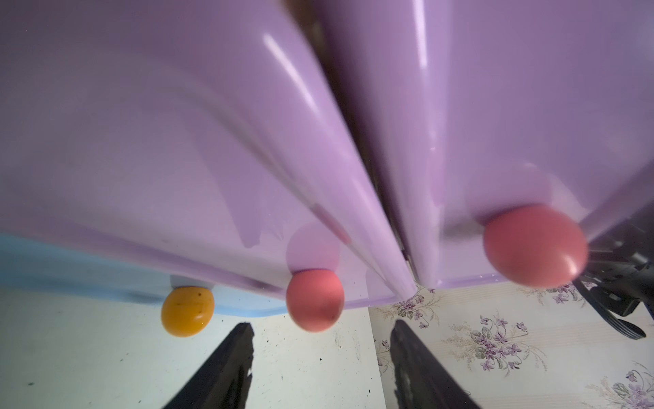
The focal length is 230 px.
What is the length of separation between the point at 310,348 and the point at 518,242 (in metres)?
0.30

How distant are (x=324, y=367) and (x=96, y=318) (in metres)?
0.29

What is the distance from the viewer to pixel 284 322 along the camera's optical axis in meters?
0.26

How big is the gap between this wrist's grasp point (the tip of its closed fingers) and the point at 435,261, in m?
0.06

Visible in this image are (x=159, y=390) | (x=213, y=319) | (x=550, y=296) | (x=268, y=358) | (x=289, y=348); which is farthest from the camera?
(x=550, y=296)

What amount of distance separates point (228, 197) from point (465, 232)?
0.08 m

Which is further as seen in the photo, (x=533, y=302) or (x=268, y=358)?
(x=533, y=302)

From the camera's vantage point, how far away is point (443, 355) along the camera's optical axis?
608 mm

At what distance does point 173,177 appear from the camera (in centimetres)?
4.6

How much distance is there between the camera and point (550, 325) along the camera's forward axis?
552 mm

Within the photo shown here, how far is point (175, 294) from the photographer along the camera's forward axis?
0.380 feet

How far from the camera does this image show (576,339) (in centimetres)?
52.8

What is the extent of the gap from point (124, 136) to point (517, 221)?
9.6 cm

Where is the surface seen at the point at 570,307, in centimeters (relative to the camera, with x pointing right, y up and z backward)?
(59.4, -23.6, -54.8)

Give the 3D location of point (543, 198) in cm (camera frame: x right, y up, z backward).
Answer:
(6.5, 0.1, -6.8)

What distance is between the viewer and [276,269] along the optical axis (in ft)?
0.31

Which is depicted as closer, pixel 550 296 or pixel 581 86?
pixel 581 86

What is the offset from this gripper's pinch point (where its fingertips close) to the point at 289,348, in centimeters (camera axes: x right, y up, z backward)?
(-3.8, -10.5, -16.4)

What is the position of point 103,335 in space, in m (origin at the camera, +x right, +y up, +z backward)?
(-0.112, -0.064, -0.117)

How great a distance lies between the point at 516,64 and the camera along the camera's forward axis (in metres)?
0.04

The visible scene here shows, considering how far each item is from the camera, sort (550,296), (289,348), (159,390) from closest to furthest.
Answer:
(159,390)
(289,348)
(550,296)

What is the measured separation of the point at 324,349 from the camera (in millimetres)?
335

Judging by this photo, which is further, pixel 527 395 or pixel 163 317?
pixel 527 395

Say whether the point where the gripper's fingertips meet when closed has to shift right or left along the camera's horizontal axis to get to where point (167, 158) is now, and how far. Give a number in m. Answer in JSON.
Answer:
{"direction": "left", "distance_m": 0.029}

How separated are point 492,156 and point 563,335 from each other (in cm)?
78.0

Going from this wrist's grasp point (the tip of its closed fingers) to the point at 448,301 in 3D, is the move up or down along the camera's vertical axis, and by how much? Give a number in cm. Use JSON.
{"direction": "down", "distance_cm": 21.2}

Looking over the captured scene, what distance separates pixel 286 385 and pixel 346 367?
7.65 inches
